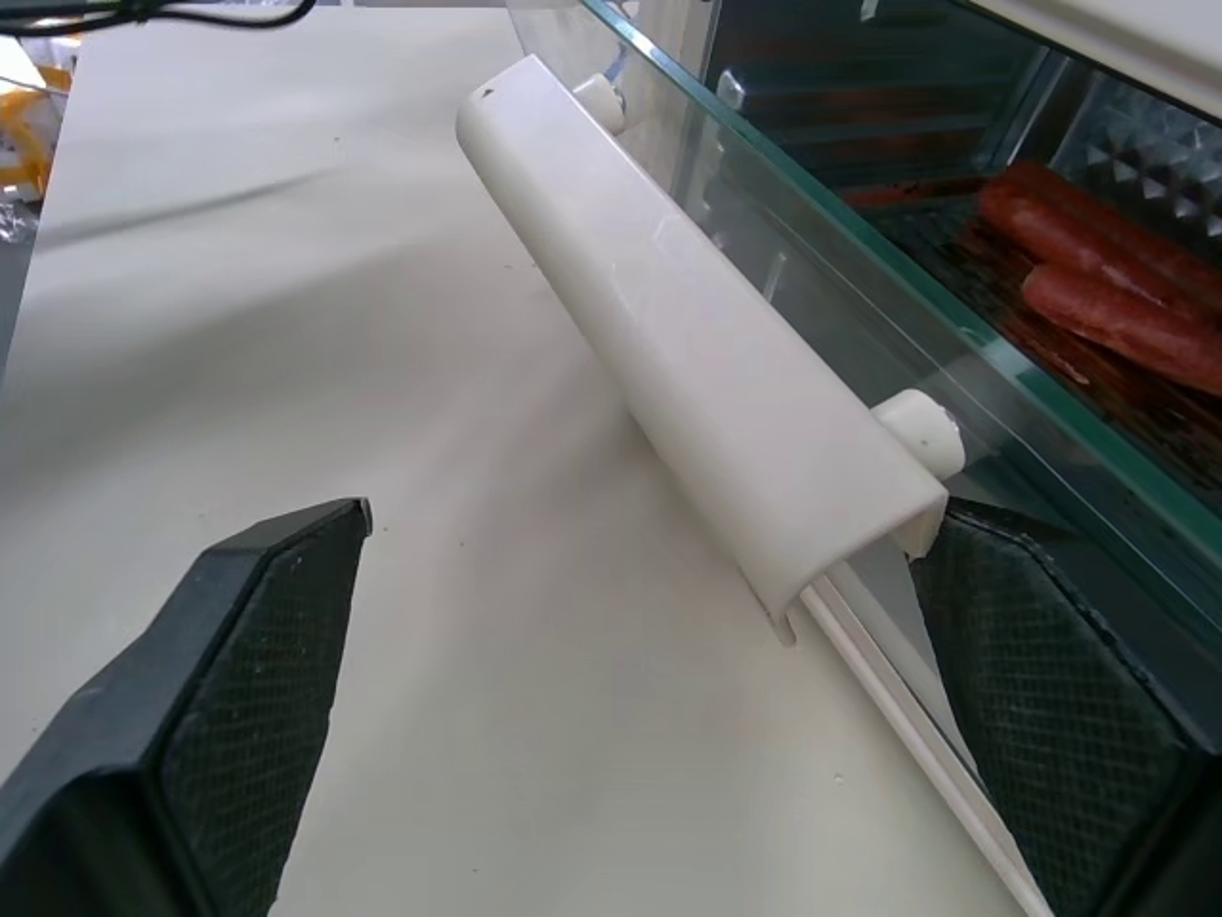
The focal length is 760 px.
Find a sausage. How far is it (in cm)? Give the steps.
Pixel: (1177, 344)
Opposite edges: (1117, 352), (1139, 297)
Apparent size = sqrt((1139 - 1117)**2 + (352 - 297)**2) = 59 px
Actual size ~ 1.8 cm
Depth = focal length * actual size / apparent size = 760 * 1.8 / 59 = 23.2 cm
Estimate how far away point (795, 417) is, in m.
0.09
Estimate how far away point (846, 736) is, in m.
0.20
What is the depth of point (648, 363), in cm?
10.1
